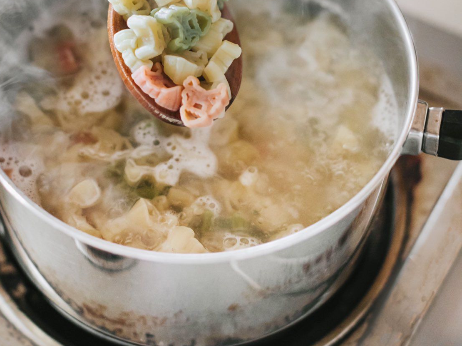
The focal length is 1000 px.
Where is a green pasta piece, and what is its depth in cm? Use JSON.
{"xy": [182, 25], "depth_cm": 45.3}
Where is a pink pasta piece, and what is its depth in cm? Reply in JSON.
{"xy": [202, 103], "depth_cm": 44.9}
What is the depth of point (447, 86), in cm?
56.4
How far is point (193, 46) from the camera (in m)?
0.467
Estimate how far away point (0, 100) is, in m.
0.526
